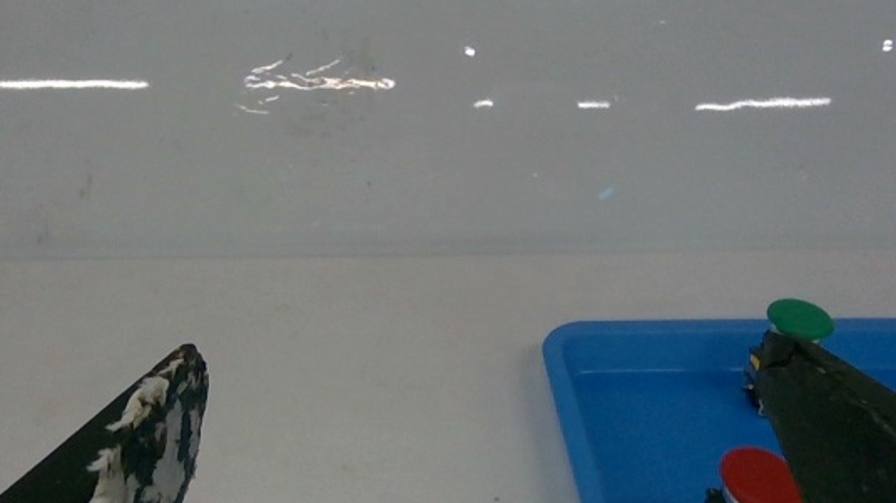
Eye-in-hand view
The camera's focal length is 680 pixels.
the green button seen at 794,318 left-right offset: 22.0 centimetres to the right
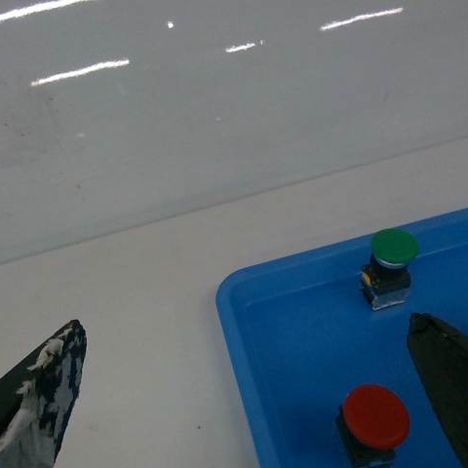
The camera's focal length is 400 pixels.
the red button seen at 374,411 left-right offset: 8.8 centimetres to the right
